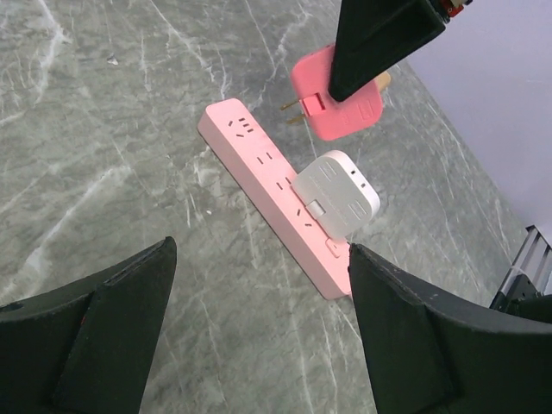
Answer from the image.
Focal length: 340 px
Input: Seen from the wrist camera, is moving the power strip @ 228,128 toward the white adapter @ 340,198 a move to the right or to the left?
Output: Right.
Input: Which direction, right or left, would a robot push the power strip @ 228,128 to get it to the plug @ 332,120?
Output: Right.
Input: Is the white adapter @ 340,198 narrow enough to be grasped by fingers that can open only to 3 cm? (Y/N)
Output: N.
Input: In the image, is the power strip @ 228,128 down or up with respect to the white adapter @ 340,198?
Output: Up.
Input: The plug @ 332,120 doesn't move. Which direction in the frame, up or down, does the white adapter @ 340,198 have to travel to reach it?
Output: Up.
